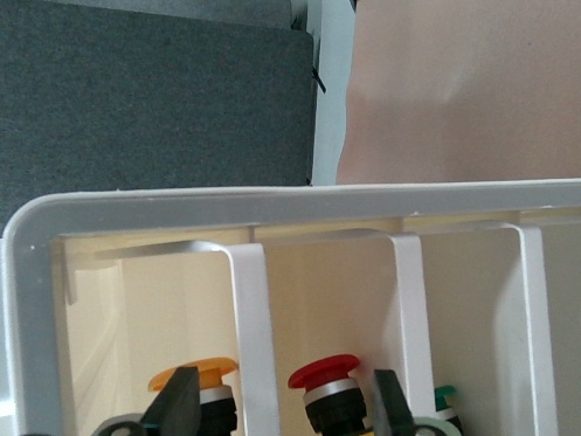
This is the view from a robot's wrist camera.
farther-by the red-capped button seen at [325, 375] vs the spot at [462, 189] - 4cm.
range the spot at [479, 188] to the red-capped button seen at [325, 375] - 12cm.
the spot at [478, 55] depth estimate - 36cm.
depth reading for the spot at [66, 281] - 15cm.
measured depth of the spot at [527, 123] - 31cm.
the spot at [229, 223] depth from viewpoint - 15cm.
distance to the spot at [445, 365] minus distance to the spot at [479, 188] - 8cm.
